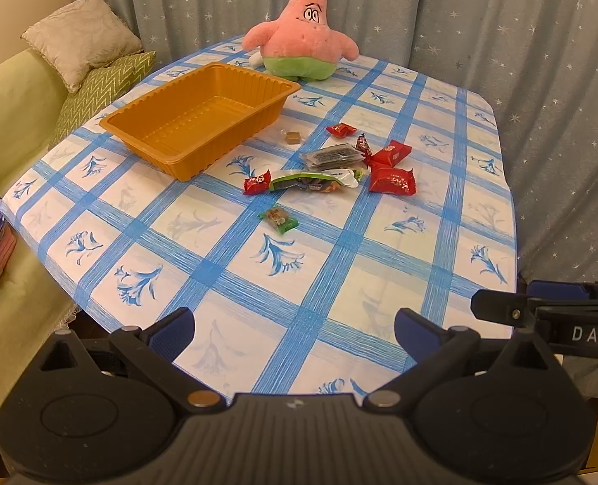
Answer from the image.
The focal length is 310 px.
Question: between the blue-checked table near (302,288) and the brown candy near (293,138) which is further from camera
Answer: brown candy

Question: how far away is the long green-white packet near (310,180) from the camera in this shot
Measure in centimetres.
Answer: 37.9

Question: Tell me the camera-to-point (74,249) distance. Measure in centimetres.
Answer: 31.9

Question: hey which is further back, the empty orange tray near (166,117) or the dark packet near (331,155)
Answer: empty orange tray

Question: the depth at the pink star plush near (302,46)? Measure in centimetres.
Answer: 50.9

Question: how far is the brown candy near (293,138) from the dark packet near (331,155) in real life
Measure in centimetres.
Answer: 8.7

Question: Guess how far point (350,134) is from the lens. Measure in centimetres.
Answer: 48.5

